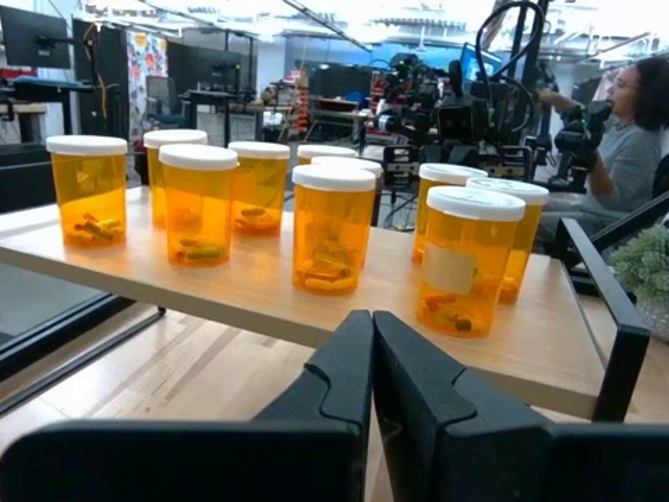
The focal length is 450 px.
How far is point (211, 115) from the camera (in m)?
4.936
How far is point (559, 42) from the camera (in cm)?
348.4
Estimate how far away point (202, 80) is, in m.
4.347
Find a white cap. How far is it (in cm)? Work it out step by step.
Pixel: (466, 202)
Opposite edges: (428, 197), (523, 211)
Apparent size = √((523 - 428)² + (211 - 197)²) = 96 px
Physical size ≈ 4.2 cm
Depth = focal length × physical size / apparent size = 450 × 4.2 / 96 = 19.7 cm
